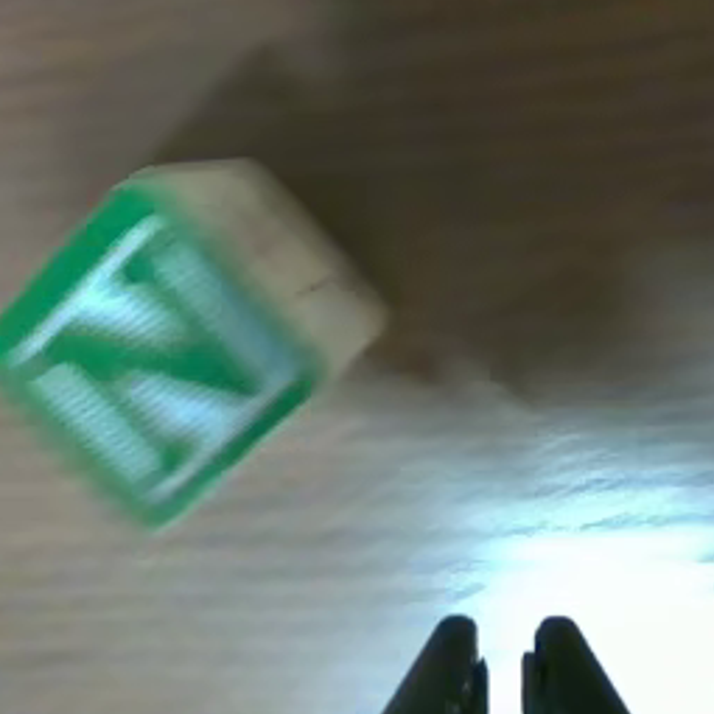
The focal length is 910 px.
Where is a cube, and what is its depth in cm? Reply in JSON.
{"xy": [194, 315], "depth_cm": 9.2}
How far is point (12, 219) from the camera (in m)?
0.123
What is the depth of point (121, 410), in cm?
9.6
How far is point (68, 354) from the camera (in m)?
0.094
